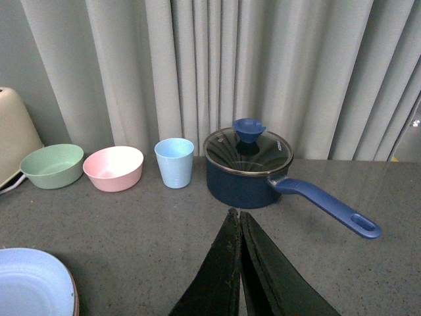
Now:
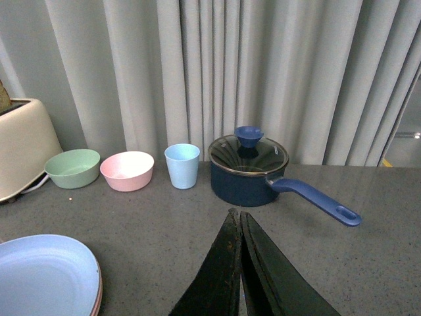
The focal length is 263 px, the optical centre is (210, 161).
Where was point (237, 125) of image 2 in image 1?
[235, 117]
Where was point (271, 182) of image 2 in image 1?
[274, 183]
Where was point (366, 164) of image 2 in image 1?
[375, 159]
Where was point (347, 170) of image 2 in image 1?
[355, 166]
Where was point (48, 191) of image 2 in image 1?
[25, 192]
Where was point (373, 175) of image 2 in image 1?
[383, 171]
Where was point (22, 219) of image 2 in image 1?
out of view
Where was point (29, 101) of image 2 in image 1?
[0, 90]
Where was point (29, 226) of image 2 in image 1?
[1, 234]
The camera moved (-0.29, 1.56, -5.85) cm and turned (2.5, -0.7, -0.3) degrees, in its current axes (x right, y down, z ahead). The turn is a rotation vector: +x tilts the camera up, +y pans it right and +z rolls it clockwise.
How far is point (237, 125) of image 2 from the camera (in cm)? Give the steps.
Match in image 1: (235, 117)
Lens distortion: small
With the camera's turn undone = (235, 117) rotated by (-2.5, 0.7, 0.3) degrees = (238, 129)
Shift in y = 129 - 125 = 4 px, too small to triangulate
Estimated depth ≈ 65.6 cm
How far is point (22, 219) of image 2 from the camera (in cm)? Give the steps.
Match in image 1: out of view, so can't triangulate
Estimated depth ≈ 50.8 cm
